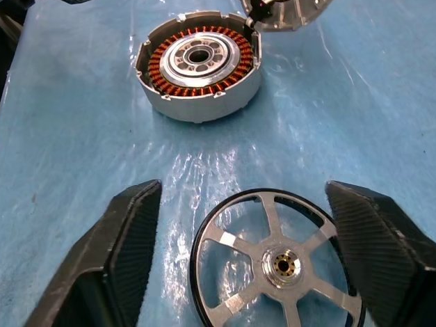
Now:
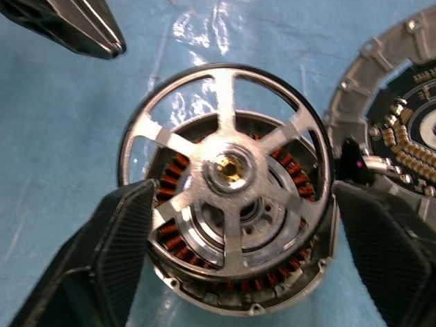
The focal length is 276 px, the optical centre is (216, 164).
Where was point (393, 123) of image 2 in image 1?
out of view
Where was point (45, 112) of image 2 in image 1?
[71, 75]
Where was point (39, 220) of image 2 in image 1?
[84, 127]
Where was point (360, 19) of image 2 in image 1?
out of view
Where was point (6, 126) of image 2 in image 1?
[49, 90]
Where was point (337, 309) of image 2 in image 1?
[290, 110]
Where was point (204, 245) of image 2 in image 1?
[182, 81]
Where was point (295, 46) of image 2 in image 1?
out of view
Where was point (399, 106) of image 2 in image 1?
out of view
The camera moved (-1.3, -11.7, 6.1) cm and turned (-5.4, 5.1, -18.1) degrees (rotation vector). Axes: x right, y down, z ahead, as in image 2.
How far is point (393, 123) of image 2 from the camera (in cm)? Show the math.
Match in image 1: out of view, so can't triangulate
Estimated depth ≈ 11.8 cm
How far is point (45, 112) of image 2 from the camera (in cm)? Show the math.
Match in image 1: (71, 75)
Lens distortion: small
Without the rotation = (71, 75) rotated by (5.4, -5.1, 18.1) degrees = (74, -9)
Parallax in y = -9 - 112 = -121 px
Pixels from centre = -9 - 164 = -173 px
Depth = (focal length · move down - pixels from centre · move ahead) / parallax = (276 · (-11.7) - (-173) · 6.1) / (-121) = (-3229.2 - (-1055.3)) / (-121) = -2173.9 / (-121) = 18.0 cm
